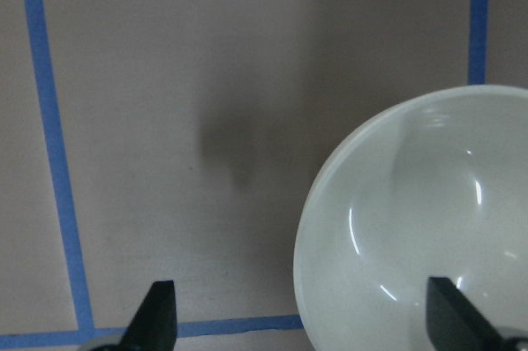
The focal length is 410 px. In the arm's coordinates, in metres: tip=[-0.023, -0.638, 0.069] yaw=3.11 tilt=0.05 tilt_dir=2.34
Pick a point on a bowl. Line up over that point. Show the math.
Bowl: at (433, 190)
Spot straight below the gripper: (283, 219)
Offset right in the picture ≈ 0.088 m
Offset up in the picture ≈ 0.016 m
Picture right, in the arm's axes = (cos(yaw), sin(yaw)) = (cos(3.11), sin(3.11)) = (-1.000, 0.032)
Picture up, in the arm's axes = (-sin(yaw), cos(yaw)) = (-0.032, -1.000)
Move = offset right × picture right + offset up × picture up = 0.088 × (-1.000, 0.032) + 0.016 × (-0.032, -1.000) = (-0.089, -0.013) m
Target = tip + move = (-0.023, -0.638) + (-0.089, -0.013) = (-0.112, -0.651) m
Length of the move = √((-0.089)² + (-0.013)²) = 0.090 m
Lined up to begin with (within 0.02 m)? 0.090 ≥ 0.02, so no
